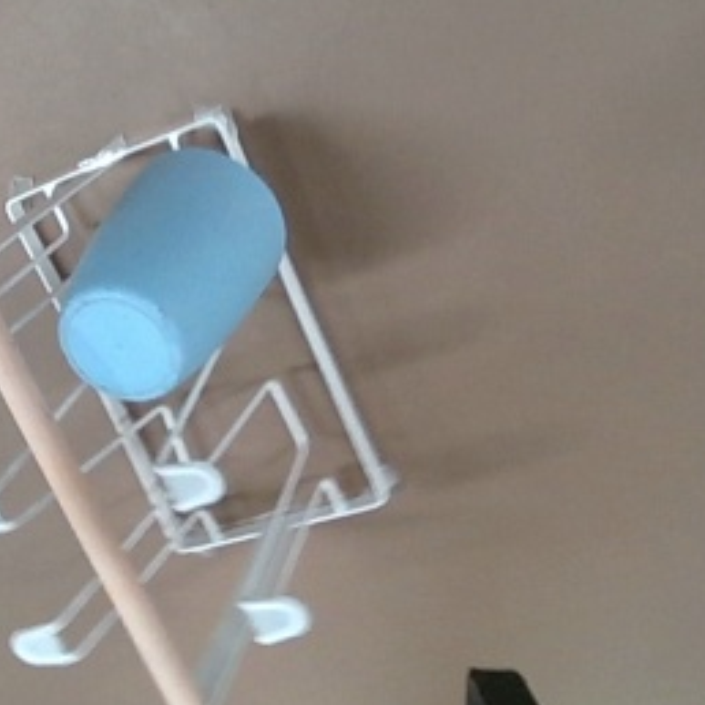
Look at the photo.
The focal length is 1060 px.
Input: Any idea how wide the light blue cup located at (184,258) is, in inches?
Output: 2.6 inches wide.
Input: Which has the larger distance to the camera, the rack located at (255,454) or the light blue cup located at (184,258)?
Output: Probably the rack.
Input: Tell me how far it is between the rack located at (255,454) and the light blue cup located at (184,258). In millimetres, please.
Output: I get 212 millimetres.
